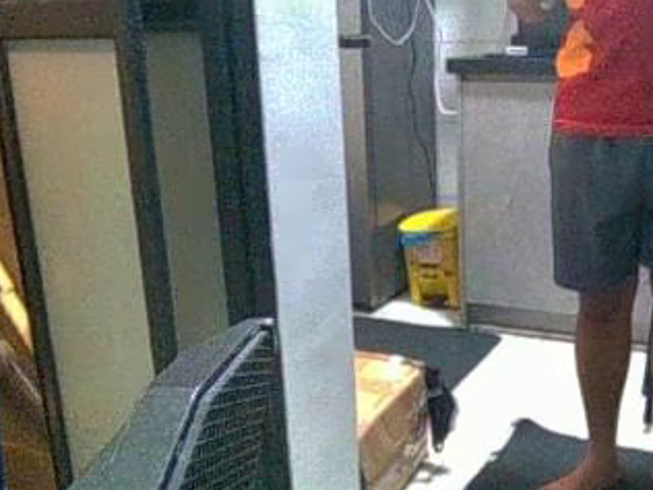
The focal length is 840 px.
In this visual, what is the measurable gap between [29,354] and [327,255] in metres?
0.487

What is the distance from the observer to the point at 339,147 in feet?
3.984

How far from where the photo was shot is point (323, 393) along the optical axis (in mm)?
1227

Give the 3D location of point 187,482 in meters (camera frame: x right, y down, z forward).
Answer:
(-0.013, 0.022, 0.080)

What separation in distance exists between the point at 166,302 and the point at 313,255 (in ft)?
0.872

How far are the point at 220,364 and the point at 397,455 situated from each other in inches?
57.30

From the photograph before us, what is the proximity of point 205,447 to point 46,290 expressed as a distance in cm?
112.7

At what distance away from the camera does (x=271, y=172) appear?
1084 millimetres

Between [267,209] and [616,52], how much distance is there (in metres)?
0.596

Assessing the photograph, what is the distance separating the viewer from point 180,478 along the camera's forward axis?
8.0cm

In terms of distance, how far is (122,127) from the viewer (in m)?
1.011

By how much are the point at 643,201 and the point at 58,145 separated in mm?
859

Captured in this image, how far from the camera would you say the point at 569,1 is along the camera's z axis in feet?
4.211

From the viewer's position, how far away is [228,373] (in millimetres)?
95

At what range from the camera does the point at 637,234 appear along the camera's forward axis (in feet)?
4.338

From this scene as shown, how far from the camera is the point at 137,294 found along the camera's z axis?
1062 millimetres

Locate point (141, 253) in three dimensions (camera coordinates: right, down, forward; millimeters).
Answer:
(-201, 9, 967)

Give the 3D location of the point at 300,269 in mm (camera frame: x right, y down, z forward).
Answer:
(-31, 33, 1158)
